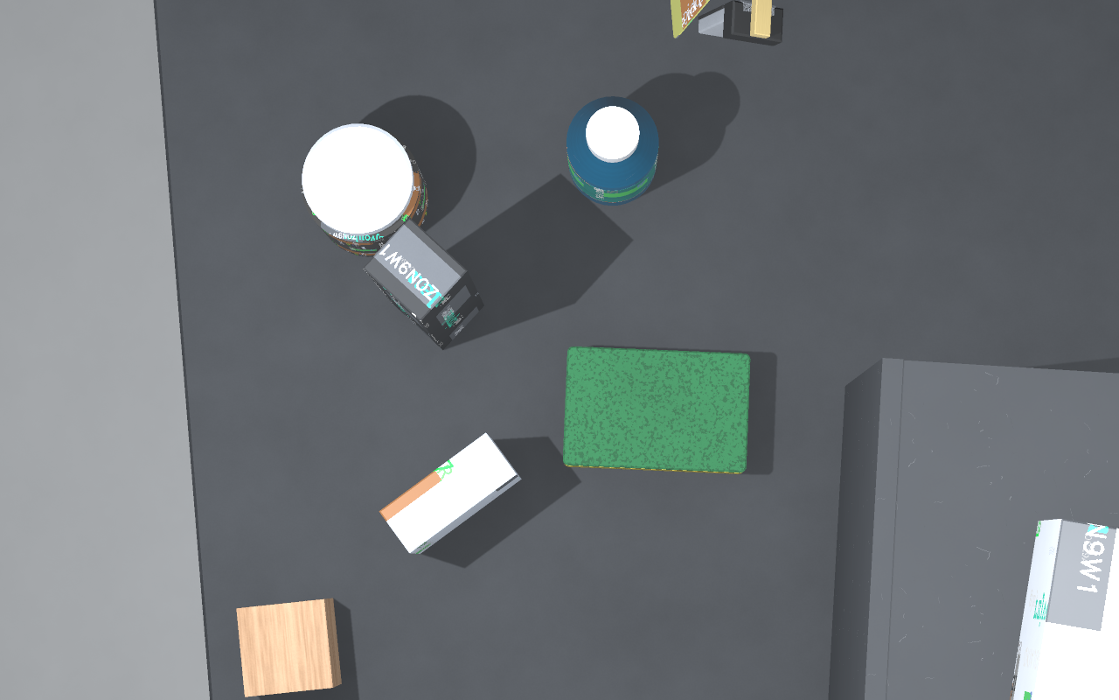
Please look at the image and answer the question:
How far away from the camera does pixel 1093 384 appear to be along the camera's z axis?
1.386 metres

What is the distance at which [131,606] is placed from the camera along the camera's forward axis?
2209mm

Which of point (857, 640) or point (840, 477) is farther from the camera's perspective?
point (840, 477)

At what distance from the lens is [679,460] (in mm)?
1576

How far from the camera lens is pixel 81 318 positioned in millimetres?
2229

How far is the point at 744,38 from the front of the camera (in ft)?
4.454

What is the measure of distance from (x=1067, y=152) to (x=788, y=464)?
252 millimetres

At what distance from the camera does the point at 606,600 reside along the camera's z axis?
5.253 ft

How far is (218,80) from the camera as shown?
5.348 feet

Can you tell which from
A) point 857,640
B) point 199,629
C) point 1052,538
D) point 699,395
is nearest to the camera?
point 1052,538

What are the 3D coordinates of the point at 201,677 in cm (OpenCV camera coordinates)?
(-29.3, 26.8, 220.3)

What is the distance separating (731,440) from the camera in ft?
5.172

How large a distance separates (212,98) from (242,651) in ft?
1.101

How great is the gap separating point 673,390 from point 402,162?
211mm

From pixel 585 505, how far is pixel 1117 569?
1.294ft

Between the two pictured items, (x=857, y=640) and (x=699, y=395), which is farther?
(x=699, y=395)

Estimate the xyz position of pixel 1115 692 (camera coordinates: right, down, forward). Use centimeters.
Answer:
(26.9, 16.5, 130.1)
